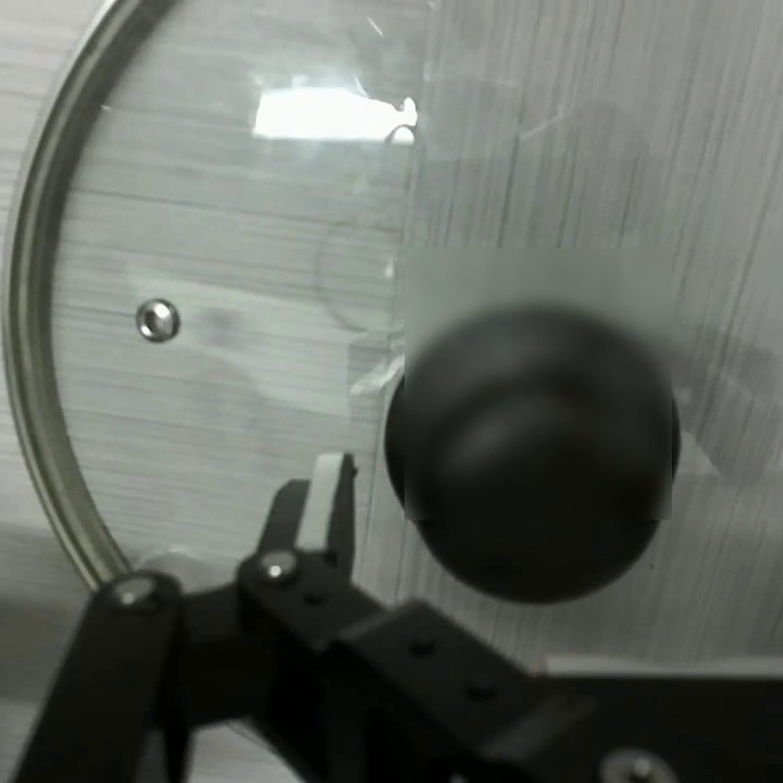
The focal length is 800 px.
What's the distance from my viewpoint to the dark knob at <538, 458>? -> About 15.4 cm.
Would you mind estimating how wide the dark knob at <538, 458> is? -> About 6.2 cm.
